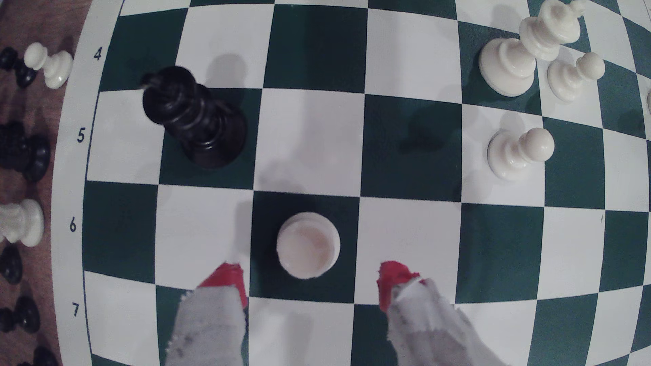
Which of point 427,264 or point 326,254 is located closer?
point 326,254

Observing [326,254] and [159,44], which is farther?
[159,44]

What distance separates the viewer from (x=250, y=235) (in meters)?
0.142

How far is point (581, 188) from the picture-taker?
0.493 ft

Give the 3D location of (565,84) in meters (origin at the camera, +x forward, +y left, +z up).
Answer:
(0.146, -0.093, 0.045)

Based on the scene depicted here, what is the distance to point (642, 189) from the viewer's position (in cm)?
15.3

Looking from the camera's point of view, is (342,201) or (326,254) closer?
(326,254)

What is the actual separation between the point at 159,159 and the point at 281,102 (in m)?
0.050

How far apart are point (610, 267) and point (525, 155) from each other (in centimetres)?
8.0

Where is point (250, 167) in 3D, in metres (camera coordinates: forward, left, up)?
(0.144, 0.032, 0.008)

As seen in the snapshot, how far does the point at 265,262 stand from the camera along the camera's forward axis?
0.142 metres

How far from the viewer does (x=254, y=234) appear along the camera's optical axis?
5.60 inches

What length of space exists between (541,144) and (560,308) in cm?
7.5

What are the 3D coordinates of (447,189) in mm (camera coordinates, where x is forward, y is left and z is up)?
(147, -38, 1)

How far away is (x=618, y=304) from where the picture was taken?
148 mm

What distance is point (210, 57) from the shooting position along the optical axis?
14.6cm

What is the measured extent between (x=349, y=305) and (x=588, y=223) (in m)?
0.106

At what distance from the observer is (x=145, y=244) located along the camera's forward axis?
0.458 ft

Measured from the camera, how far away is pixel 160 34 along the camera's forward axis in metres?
0.146

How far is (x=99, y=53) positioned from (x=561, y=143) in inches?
7.98

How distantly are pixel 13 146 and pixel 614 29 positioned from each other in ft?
0.965
